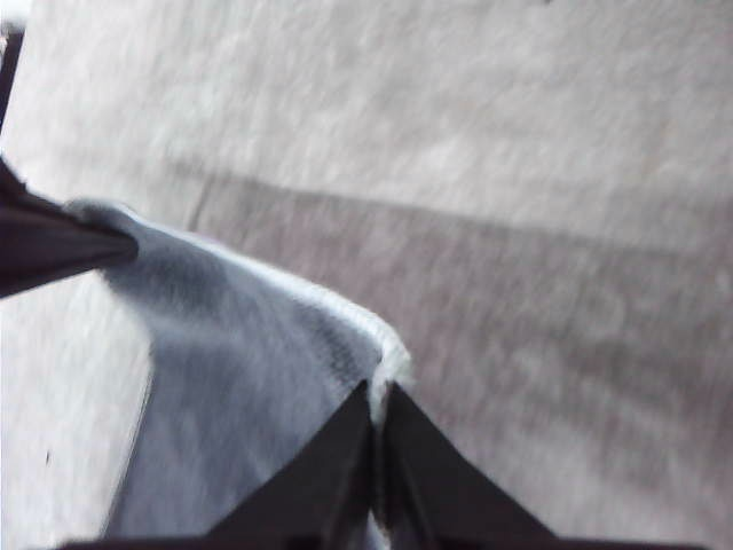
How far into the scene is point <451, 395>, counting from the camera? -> 167 millimetres from the camera.
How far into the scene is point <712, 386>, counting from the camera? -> 121 millimetres from the camera.
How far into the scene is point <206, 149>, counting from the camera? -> 306 millimetres from the camera.
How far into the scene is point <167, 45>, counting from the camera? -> 368 millimetres from the camera.
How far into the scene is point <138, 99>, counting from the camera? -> 392 millimetres from the camera.
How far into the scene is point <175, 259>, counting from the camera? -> 230 millimetres from the camera.
